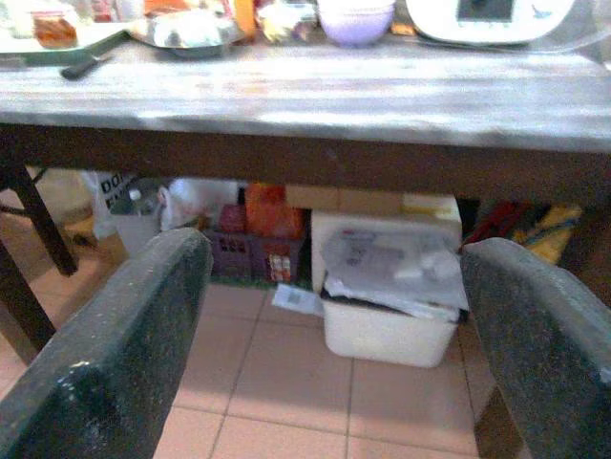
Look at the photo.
**Which lies at a shorter distance from the camera: the spot at pixel 308,265 or the spot at pixel 249,135?**
spot at pixel 249,135

**distance camera the spot at pixel 247,222
(Unit: cm) A rough figure will do.**
110

**Could you estimate how far the spot at pixel 149,376 is from the camera (cm)? A rough figure will do.**
7

**How far off is the spot at pixel 293,136 from whoever took this picture (cm)? A rough figure will do.**
40

